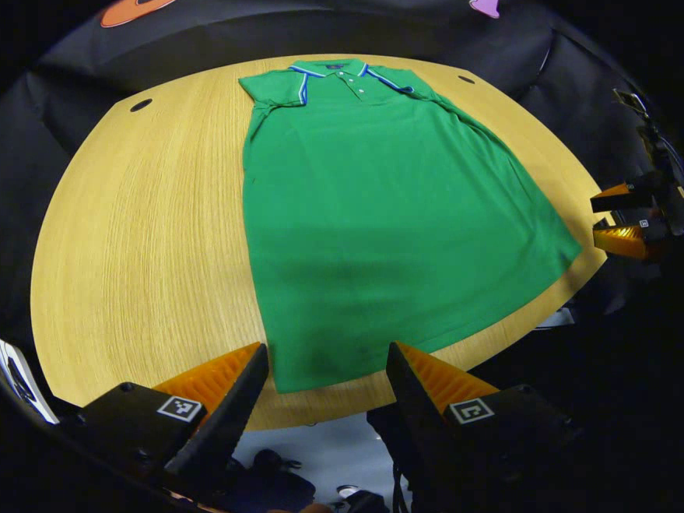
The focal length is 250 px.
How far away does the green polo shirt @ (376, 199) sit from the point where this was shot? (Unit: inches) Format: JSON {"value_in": 9.5}
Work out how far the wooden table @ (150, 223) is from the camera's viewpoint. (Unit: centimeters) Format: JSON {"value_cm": 20.2}
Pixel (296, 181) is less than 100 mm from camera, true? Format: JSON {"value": false}
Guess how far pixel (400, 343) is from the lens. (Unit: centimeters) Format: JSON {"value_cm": 14.9}
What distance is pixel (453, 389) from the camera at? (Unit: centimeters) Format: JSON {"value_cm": 9.2}
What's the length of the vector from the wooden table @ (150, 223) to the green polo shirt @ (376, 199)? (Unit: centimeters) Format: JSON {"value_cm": 23.8}
